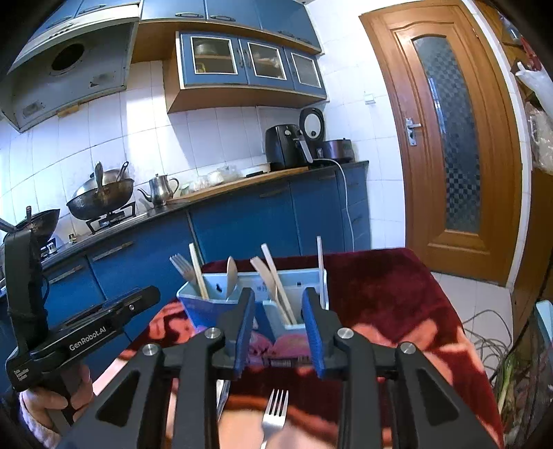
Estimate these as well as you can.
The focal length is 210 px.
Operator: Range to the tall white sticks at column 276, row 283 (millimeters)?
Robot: 257 millimetres
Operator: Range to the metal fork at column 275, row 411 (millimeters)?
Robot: 178 millimetres
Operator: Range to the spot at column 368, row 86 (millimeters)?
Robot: 1064 millimetres
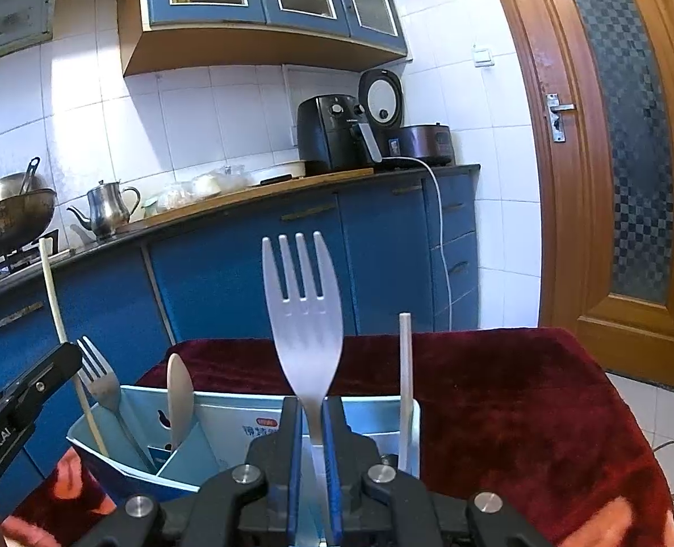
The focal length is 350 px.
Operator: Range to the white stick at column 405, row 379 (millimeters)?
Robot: 142 millimetres
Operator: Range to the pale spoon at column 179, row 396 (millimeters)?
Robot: 154 millimetres
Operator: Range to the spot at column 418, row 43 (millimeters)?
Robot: 1260 millimetres
